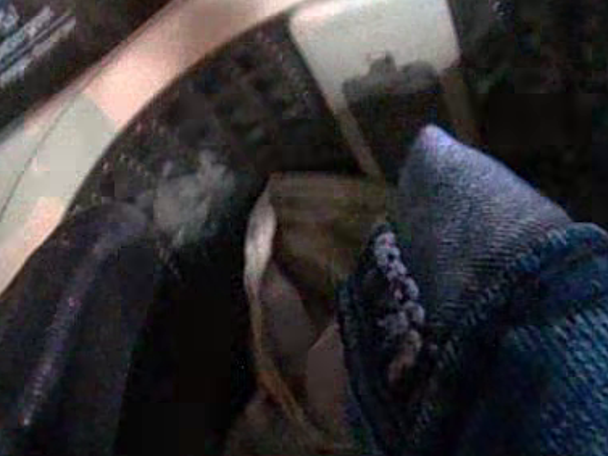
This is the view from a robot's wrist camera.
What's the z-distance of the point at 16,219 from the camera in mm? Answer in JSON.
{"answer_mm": 322}

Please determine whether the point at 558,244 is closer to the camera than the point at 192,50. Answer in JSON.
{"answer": true}

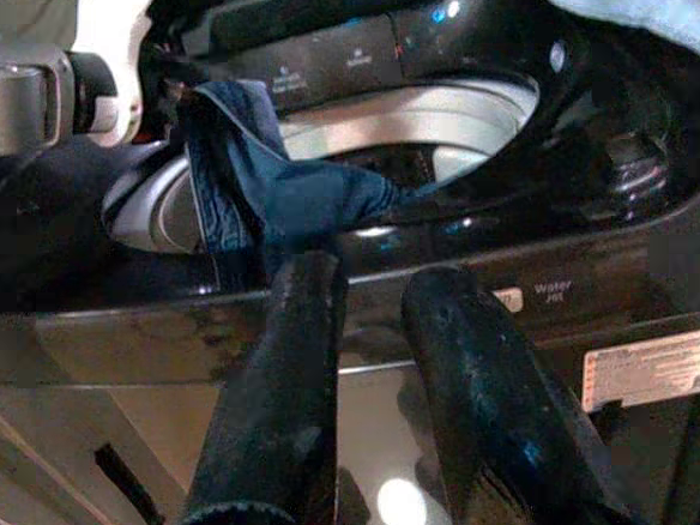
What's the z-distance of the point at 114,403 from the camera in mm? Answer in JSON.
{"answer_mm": 294}

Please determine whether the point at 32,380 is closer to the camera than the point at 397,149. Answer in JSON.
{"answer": true}

